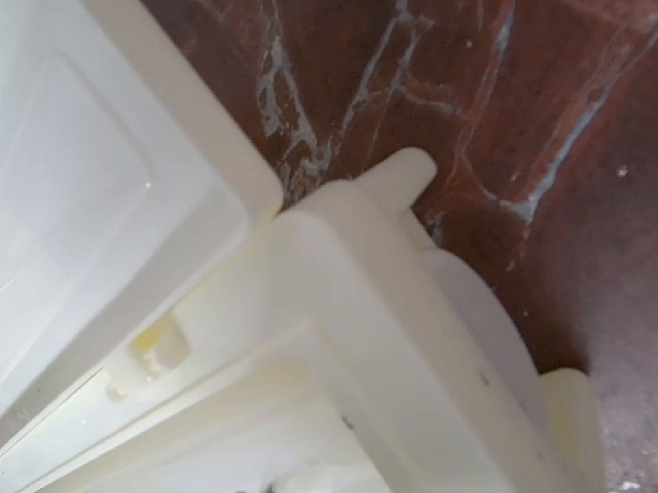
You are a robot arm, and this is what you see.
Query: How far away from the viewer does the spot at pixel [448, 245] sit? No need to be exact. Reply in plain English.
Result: The spot at pixel [448, 245] lies at roughly 6 inches from the camera.
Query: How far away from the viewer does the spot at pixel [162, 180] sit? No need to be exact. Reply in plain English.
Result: The spot at pixel [162, 180] lies at roughly 3 inches from the camera.
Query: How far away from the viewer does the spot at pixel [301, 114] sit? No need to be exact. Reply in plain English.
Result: The spot at pixel [301, 114] lies at roughly 6 inches from the camera.
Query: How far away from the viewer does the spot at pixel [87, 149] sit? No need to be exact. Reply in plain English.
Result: The spot at pixel [87, 149] lies at roughly 3 inches from the camera.
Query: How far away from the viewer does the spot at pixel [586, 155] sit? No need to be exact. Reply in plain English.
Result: The spot at pixel [586, 155] lies at roughly 5 inches from the camera.
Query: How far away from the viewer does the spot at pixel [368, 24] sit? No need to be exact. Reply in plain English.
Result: The spot at pixel [368, 24] lies at roughly 5 inches from the camera.
